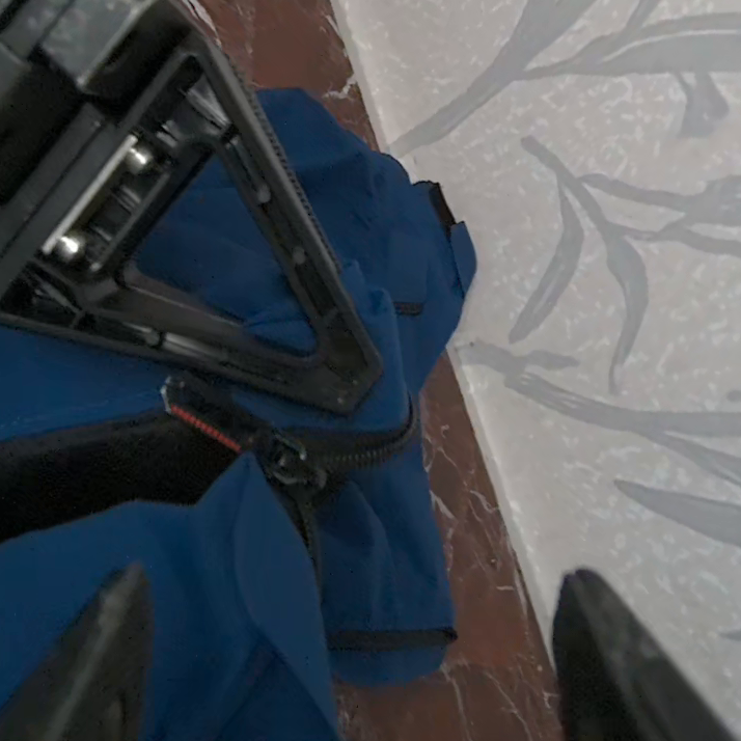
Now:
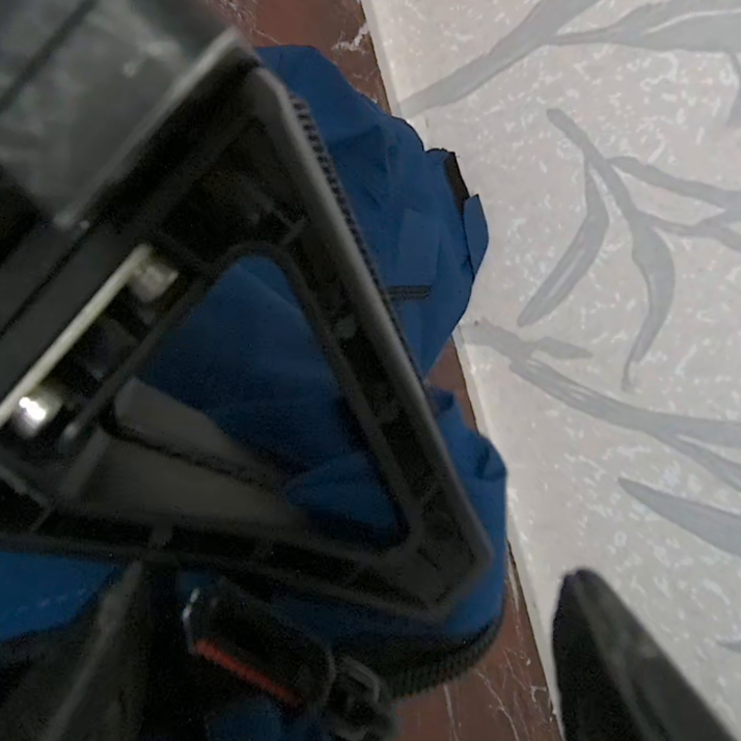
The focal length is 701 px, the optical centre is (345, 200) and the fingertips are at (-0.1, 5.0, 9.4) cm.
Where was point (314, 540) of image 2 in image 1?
[253, 348]
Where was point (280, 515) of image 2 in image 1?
[233, 333]
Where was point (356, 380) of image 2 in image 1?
[273, 233]
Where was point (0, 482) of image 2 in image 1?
[51, 299]
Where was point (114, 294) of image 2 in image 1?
[116, 166]
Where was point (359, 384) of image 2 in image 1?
[275, 236]
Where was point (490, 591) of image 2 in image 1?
[385, 395]
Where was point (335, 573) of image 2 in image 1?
[269, 373]
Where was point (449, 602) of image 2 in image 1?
[353, 398]
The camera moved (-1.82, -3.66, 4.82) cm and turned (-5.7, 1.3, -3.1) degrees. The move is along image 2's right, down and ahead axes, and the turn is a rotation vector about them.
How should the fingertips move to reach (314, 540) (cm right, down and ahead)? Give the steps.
Same point in image 1: (253, 348)
Lens distortion: small
Corrected for the turn = (253, 348) rotated by (5.7, -1.3, 3.1) degrees = (232, 271)
Disparity in y = 271 - 540 = -269 px
Pixels from centre = 271 - 200 = 71 px
Depth = (focal length × move down - pixels from centre × move ahead) / disparity = (701 × (-3.66) - 71 × 4.82) / (-269) = (-2565.66 - 342.22) / (-269) = -2907.88 / (-269) = 10.8 cm
Right of the camera ≈ -0.5 cm
Down from the camera ≈ 4.9 cm
From the fingertips = (right, down, depth) - fingertips = (-0.5, 4.9, 10.8) - (-0.1, 5.0, 9.4) = (-0.4, -0.1, 1.4) cm
Is that point where the fingertips would close? maybe
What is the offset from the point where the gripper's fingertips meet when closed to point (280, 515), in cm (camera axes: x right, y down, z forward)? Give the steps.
Same point in image 1: (233, 333)
Lens distortion: small
Corrected for the turn = (233, 333) rotated by (5.7, -1.3, 3.1) degrees = (213, 256)
Disparity in y = 256 - 515 = -259 px
Pixels from centre = 256 - 200 = 56 px
Depth = (focal length × move down - pixels from centre × move ahead) / disparity = (701 × (-3.66) - 56 × 4.82) / (-259) = (-2565.66 - 269.92) / (-259) = -2835.58 / (-259) = 10.9 cm
Right of the camera ≈ -1.0 cm
Down from the camera ≈ 4.6 cm
From the fingertips = (right, down, depth) - fingertips = (-1.0, 4.6, 10.9) - (-0.1, 5.0, 9.4) = (-0.9, -0.4, 1.5) cm
Is that point where the fingertips would close? no
